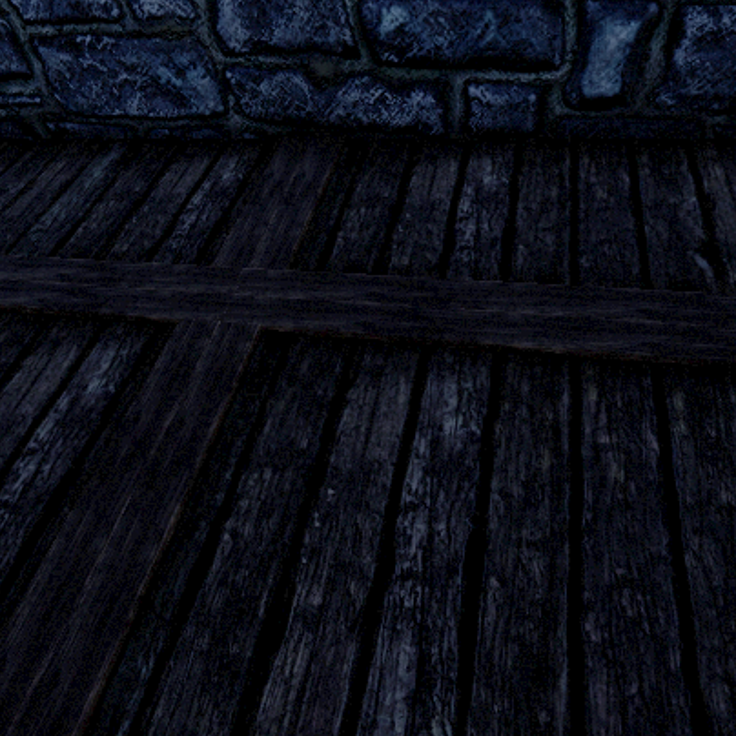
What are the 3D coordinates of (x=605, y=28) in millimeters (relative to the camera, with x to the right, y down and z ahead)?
(894, -1270, 2511)

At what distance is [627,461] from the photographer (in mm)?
1582

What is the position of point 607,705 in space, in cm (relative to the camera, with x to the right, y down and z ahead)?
(49, 70, 116)

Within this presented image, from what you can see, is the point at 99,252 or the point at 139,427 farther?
the point at 99,252

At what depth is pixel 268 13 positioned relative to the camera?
2677 mm

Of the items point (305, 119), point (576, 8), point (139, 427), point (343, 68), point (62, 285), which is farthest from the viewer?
point (305, 119)

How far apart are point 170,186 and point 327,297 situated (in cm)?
121

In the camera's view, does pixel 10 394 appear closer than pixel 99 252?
Yes

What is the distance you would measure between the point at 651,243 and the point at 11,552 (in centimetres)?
231

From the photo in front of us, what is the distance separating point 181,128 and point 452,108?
4.46 ft

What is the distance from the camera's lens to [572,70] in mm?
2626

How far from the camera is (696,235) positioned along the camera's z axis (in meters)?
2.25

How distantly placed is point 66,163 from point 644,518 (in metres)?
3.10

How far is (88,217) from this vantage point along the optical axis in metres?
2.68

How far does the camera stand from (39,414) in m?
1.85

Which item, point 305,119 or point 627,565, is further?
point 305,119

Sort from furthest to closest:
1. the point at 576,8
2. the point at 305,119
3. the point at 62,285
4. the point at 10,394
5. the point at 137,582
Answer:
the point at 305,119, the point at 576,8, the point at 62,285, the point at 10,394, the point at 137,582

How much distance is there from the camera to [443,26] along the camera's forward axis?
2599 mm

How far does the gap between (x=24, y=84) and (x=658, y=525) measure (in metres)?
3.49

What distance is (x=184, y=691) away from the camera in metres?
1.20

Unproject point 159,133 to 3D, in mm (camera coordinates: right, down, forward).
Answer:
(-1094, -1185, 3148)

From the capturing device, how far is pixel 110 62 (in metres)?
2.94

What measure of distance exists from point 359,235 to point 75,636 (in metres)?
1.74
